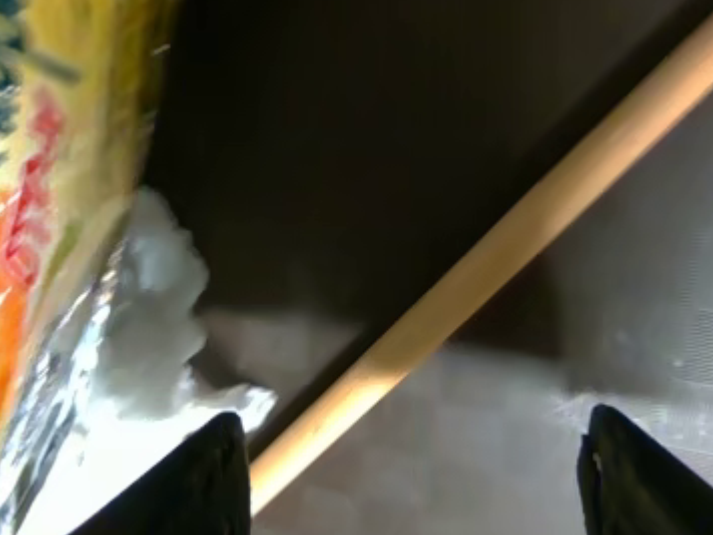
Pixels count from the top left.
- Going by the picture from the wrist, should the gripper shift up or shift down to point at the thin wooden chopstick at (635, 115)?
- up
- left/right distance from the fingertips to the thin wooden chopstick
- right: 3.4 cm
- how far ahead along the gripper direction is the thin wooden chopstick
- 2.1 cm
